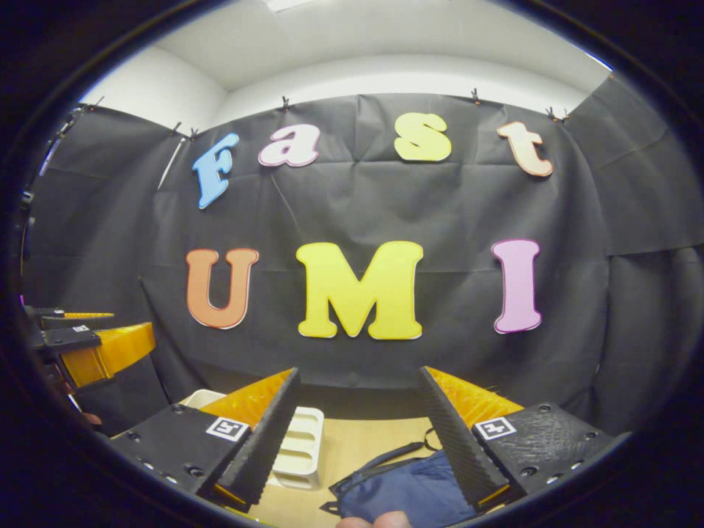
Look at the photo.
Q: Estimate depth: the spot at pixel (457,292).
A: 60.1 centimeters.
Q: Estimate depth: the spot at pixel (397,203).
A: 66.7 centimeters.
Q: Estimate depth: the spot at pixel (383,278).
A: 63.9 centimeters.
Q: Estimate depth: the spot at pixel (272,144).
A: 74.8 centimeters.
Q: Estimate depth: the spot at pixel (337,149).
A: 71.4 centimeters.
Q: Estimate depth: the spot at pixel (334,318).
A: 65.5 centimeters.
